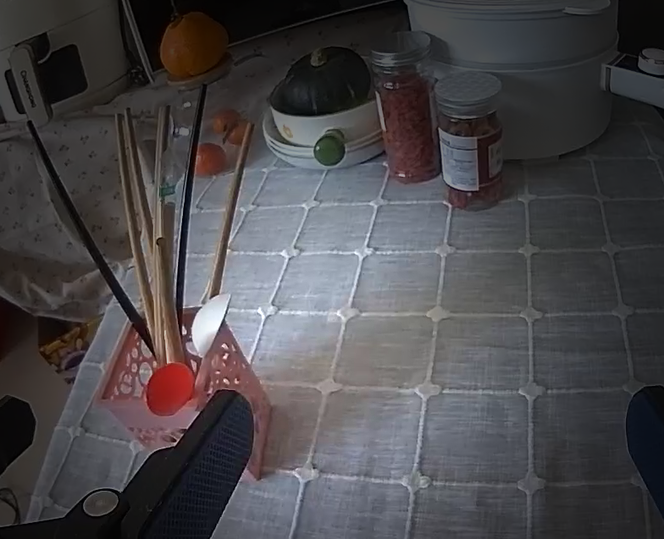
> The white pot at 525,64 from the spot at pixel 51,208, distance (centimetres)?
65.6
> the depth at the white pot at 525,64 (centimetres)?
41.6
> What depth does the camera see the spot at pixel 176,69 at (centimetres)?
54.0
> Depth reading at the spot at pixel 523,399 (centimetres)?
32.6
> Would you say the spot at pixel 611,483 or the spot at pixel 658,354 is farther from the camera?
spot at pixel 658,354
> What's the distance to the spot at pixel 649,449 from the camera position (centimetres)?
8.8
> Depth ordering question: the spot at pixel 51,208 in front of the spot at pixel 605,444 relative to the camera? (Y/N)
N
